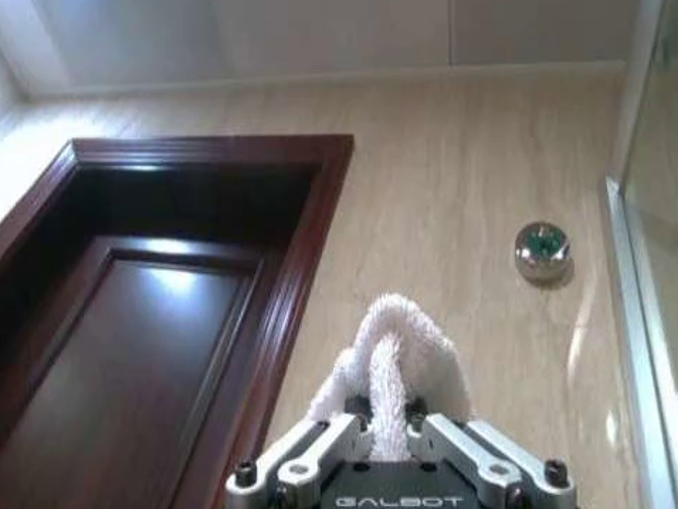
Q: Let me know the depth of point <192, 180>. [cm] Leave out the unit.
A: 115.3
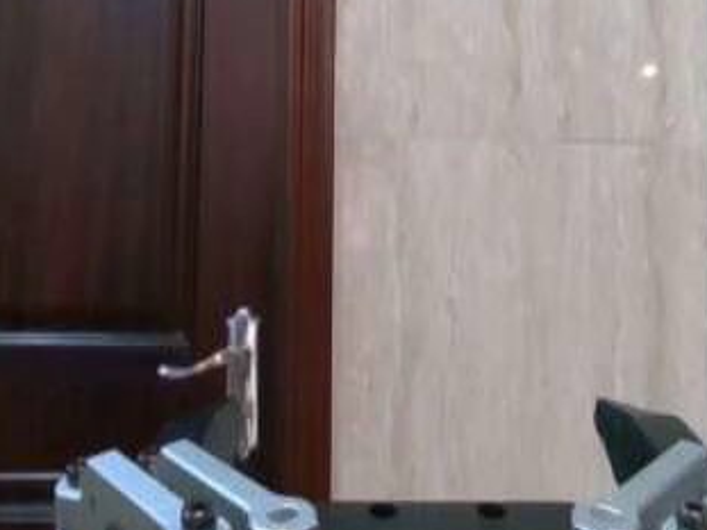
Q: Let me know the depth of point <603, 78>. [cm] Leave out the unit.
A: 95.2
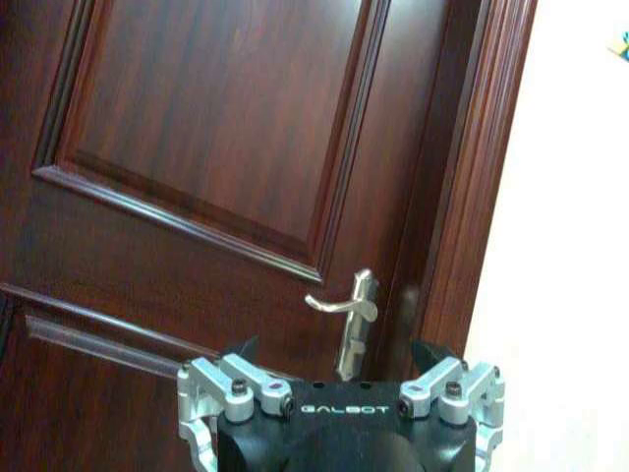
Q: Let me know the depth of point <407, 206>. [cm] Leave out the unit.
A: 56.4
